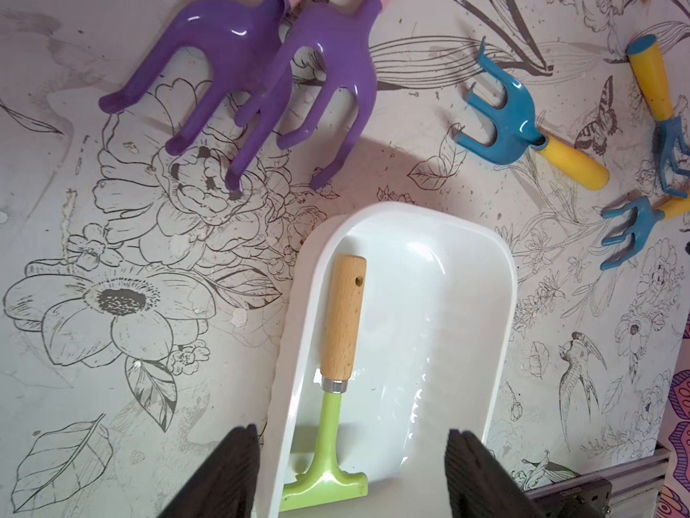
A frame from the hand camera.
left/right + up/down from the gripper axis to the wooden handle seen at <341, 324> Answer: 0.9 centimetres left, 5.8 centimetres down
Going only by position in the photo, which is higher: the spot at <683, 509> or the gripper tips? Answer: The gripper tips
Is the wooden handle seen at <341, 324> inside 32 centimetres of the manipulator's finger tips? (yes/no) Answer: Yes
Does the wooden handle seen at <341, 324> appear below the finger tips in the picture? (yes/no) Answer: No
